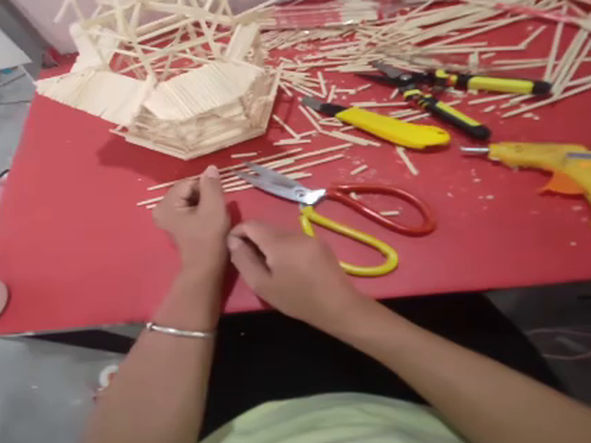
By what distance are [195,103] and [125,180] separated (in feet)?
0.70

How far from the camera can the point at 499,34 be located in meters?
0.58

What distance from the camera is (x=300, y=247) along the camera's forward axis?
0.38 meters

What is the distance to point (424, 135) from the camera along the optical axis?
49.6 cm

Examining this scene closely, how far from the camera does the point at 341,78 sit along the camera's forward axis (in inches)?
22.41

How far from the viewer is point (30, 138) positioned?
0.56 metres

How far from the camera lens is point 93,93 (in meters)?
0.41

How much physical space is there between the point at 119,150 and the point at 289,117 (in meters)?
0.24

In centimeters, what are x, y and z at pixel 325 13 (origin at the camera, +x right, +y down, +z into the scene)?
(5.1, -40.7, 61.4)

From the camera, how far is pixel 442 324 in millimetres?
665

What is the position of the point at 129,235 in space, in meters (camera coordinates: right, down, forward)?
(-0.199, 0.024, 0.517)

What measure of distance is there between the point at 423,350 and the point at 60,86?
0.45 meters

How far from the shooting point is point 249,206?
0.49m

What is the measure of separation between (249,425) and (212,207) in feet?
0.85

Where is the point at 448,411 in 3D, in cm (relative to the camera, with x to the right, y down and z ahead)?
(9.6, 16.5, 37.7)

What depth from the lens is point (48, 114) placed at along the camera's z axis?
57.0 centimetres
